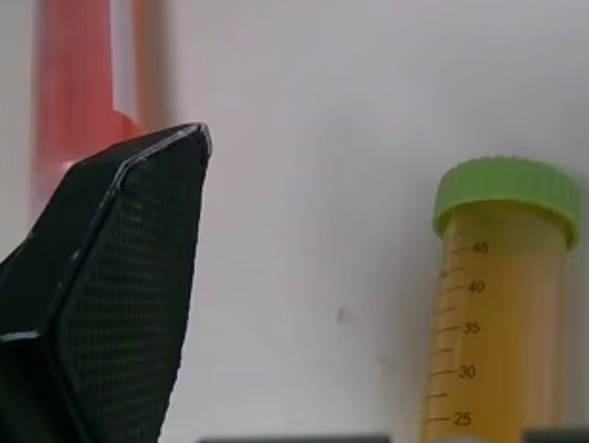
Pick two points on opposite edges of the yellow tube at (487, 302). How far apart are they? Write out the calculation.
Actual size ≈ 2.8 cm
Opposite edges: (438, 299), (565, 308)
Size in pixels = √((565 - 438)² + (308 - 299)²) = 127 px
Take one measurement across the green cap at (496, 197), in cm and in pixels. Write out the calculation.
Actual size ≈ 3.5 cm
Opposite edges: (436, 191), (580, 206)
Size in pixels = √((580 - 436)² + (206 - 191)²) = 145 px
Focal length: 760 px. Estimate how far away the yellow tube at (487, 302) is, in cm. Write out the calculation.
Depth = focal length × actual size / size in pixels = 760 × 2.8 / 127 = 16.8 cm
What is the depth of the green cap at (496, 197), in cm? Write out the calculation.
Depth = focal length × actual size / size in pixels = 760 × 3.5 / 145 = 18.3 cm
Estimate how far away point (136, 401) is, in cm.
7.3
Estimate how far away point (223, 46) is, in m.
0.230
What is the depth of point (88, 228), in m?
0.068
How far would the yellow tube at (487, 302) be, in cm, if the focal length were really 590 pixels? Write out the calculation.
Depth = focal length × actual size / size in pixels = 590 × 2.8 / 127 = 13.0 cm
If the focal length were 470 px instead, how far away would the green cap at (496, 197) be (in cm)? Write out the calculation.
Depth = focal length × actual size / size in pixels = 470 × 3.5 / 145 = 11.3 cm
